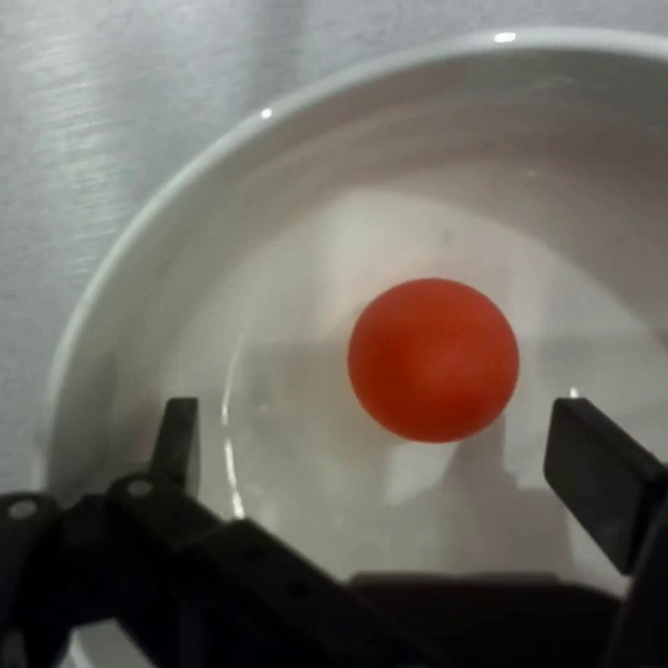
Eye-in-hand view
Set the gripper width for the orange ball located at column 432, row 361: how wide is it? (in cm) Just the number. 4.1
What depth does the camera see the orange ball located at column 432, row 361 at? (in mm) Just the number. 158
